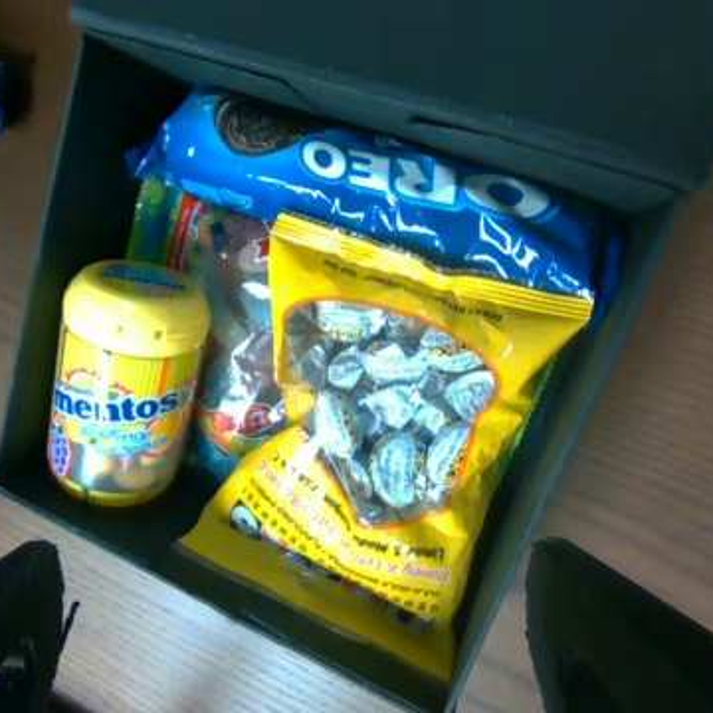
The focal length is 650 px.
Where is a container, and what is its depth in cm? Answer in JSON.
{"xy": [137, 309], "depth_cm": 23.8}
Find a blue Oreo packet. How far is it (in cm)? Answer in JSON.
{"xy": [250, 155], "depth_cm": 23.9}
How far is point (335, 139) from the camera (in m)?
0.232
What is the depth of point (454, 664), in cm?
22.3
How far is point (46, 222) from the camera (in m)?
0.232
